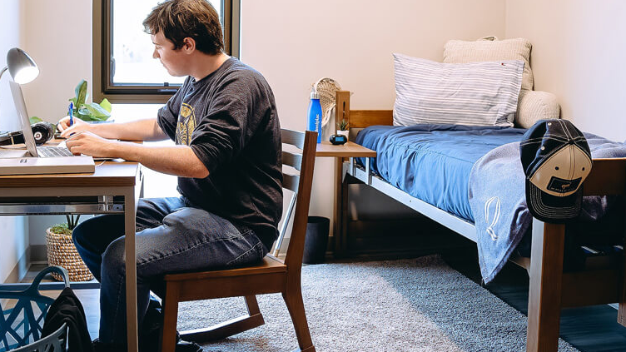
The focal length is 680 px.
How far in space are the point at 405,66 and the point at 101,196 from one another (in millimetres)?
2326

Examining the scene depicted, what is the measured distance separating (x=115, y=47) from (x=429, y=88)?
1699mm

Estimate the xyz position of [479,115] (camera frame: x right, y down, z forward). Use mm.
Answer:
(865, -316, 3511)

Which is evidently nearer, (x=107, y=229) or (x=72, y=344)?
(x=72, y=344)

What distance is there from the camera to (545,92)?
3532 millimetres

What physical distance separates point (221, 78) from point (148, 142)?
1.90ft

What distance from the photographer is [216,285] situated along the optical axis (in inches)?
77.6

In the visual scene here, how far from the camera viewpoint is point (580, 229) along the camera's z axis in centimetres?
192

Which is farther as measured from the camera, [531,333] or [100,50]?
[100,50]

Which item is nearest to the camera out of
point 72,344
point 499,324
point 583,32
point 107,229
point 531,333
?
point 72,344

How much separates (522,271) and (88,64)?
245cm

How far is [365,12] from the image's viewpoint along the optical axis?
149 inches

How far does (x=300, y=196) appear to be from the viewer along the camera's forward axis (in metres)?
2.12

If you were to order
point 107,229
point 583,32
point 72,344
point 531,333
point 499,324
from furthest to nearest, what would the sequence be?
point 583,32, point 499,324, point 107,229, point 531,333, point 72,344

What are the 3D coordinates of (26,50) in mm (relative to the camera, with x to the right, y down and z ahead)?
(-1427, -628, 3409)

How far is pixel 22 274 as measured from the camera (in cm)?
337

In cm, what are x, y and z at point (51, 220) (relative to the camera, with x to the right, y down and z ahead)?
(-137, 23, 363)

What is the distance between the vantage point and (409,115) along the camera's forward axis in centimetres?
359

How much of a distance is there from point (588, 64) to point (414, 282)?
52.3 inches

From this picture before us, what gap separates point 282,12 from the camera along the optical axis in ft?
12.1

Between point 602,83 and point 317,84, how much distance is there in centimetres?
146

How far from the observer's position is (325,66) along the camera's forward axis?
3.78 metres
